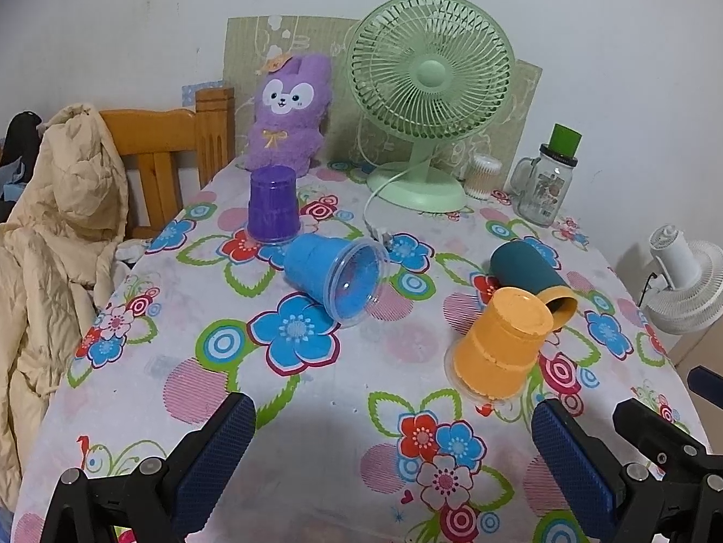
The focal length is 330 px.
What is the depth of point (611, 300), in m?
0.43
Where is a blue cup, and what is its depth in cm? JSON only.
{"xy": [336, 271], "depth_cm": 26.7}
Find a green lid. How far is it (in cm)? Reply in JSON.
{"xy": [565, 140], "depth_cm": 46.2}
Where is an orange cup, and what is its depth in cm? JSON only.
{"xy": [499, 342], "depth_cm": 23.7}
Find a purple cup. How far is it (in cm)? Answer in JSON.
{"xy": [272, 203], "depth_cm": 34.2}
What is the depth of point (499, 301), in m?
0.24
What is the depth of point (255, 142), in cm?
48.3
